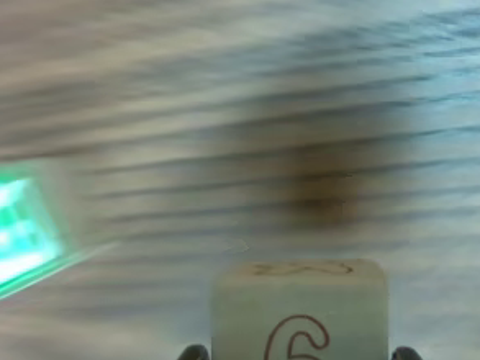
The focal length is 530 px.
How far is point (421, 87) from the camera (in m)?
0.146
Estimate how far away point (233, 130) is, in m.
0.153
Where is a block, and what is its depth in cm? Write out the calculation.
Location: (298, 323)
Edge pixels: (212, 355), (387, 355)
Size in pixels = 387 − 212 = 175 px
True size ≈ 2.9 cm
Depth = focal length × true size / size in pixels = 530 × 2.9 / 175 = 8.8 cm
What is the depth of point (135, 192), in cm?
15.8
